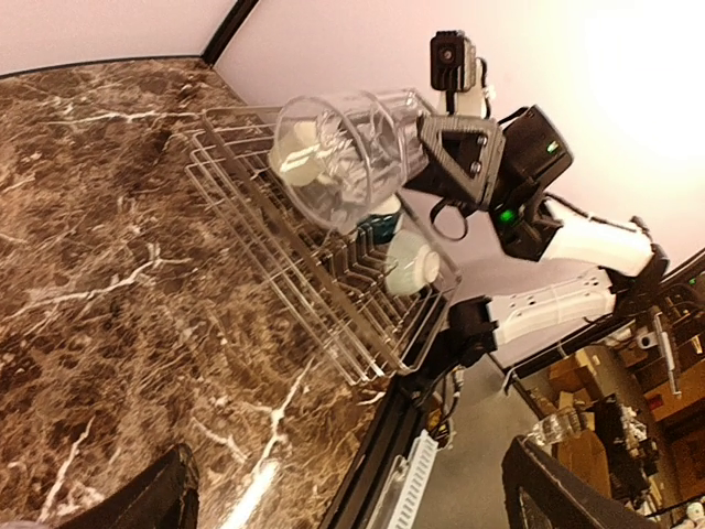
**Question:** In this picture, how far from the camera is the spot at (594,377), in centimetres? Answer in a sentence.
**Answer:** The z-distance from the camera to the spot at (594,377) is 290.9 cm.

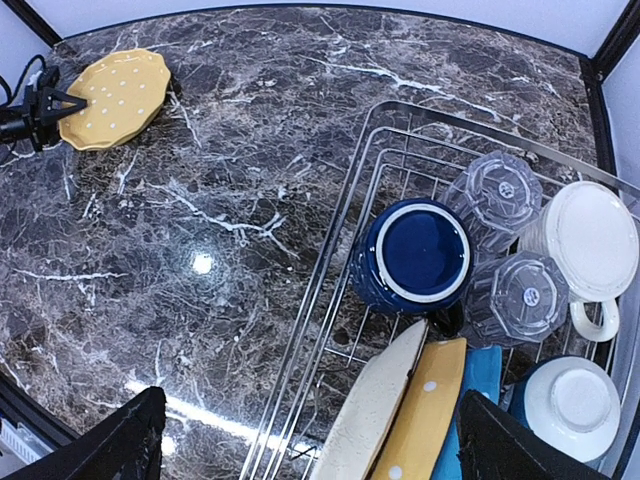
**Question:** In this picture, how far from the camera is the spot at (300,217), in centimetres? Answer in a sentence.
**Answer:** The z-distance from the camera to the spot at (300,217) is 36.8 cm.

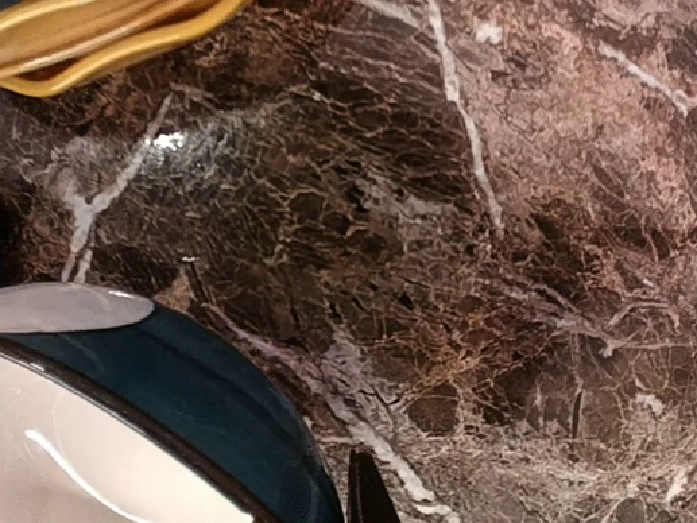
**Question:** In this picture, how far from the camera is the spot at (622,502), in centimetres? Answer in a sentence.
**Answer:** The z-distance from the camera to the spot at (622,502) is 13.7 cm.

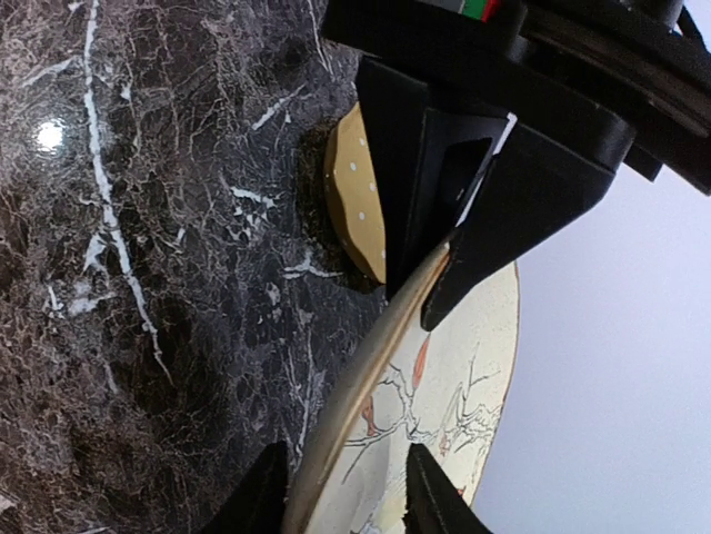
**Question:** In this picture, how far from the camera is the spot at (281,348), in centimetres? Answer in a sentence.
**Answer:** The z-distance from the camera to the spot at (281,348) is 26.8 cm.

